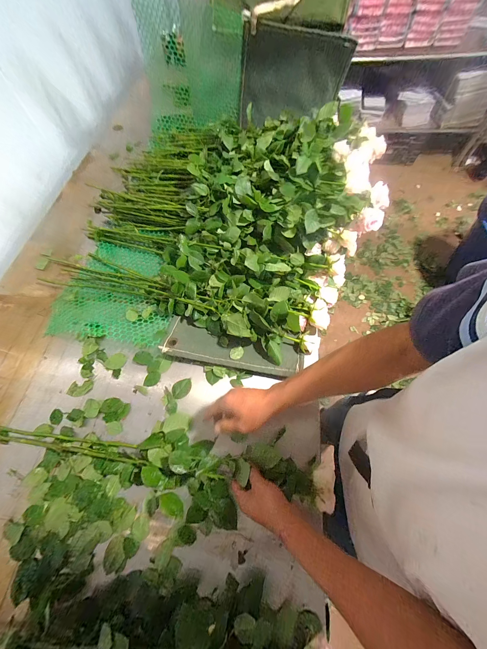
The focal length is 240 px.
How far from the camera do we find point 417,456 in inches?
9.76

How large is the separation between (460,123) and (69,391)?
274.2cm

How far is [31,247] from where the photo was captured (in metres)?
0.783

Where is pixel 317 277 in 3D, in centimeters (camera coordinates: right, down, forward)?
(20.7, -13.1, 67.4)

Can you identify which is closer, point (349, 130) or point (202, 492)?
point (202, 492)

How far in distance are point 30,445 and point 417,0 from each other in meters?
2.582

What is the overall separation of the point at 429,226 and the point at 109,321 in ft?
6.792

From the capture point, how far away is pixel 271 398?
16.44 inches

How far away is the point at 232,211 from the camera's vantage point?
2.319ft

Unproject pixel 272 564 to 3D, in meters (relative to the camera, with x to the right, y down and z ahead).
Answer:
(0.052, 0.426, 0.429)

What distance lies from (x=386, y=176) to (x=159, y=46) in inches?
65.99

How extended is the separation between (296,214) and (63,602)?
88.9 cm

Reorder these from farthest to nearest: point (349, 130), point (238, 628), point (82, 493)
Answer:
point (349, 130)
point (82, 493)
point (238, 628)

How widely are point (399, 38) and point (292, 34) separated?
4.529 feet

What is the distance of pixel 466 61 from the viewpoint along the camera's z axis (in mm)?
1416

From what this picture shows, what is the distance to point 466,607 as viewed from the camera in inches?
7.95

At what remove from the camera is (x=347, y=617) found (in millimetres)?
285

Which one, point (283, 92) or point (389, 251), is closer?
point (283, 92)

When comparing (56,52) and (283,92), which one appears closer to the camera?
(283,92)

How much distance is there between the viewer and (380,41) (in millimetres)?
1448

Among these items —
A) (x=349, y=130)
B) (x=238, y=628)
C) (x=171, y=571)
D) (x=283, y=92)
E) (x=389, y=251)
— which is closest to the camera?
(x=238, y=628)

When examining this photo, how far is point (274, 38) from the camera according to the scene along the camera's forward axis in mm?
707

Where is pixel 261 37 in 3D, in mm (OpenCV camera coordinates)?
(52, -836, 704)
